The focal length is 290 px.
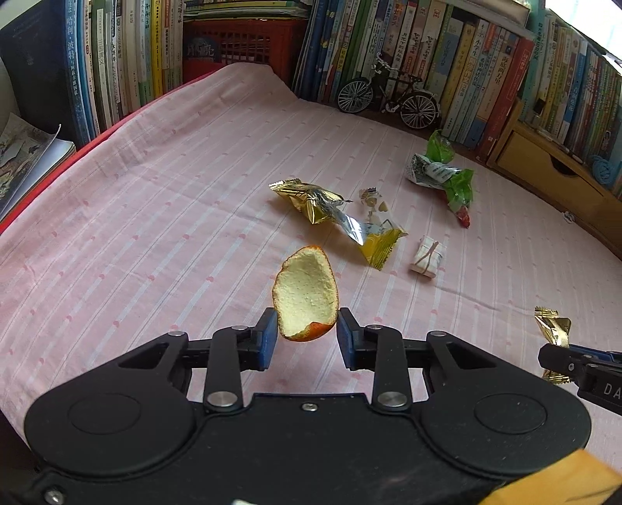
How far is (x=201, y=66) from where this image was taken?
0.451m

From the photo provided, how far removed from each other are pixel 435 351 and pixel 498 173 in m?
0.465

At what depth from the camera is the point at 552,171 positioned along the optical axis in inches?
13.92

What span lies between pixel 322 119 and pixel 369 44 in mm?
159

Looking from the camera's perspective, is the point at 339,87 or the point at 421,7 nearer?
the point at 421,7

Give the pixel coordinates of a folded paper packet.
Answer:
[428, 258]

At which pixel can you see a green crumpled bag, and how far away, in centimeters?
[443,175], 30.0 centimeters

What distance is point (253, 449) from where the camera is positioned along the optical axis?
4.5 centimetres

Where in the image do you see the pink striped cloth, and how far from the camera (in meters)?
(156,218), 0.252 meters

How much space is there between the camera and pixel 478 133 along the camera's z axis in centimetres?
42.1

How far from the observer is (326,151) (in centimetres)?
35.3

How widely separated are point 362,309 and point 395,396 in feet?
0.534

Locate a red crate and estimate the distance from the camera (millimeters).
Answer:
[241,39], 396 millimeters

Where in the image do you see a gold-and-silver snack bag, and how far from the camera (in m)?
(338,218), 0.244 m

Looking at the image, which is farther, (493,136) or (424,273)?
(493,136)

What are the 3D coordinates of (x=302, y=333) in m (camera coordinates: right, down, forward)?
(-0.004, 0.046, 0.147)

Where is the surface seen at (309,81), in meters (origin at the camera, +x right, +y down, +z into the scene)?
(0.000, -0.279, 0.441)

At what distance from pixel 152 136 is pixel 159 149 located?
0.79 inches

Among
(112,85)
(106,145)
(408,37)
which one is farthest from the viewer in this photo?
(408,37)

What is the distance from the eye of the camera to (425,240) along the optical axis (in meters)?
0.261

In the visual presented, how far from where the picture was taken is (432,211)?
0.307 m

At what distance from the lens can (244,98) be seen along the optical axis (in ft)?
1.314
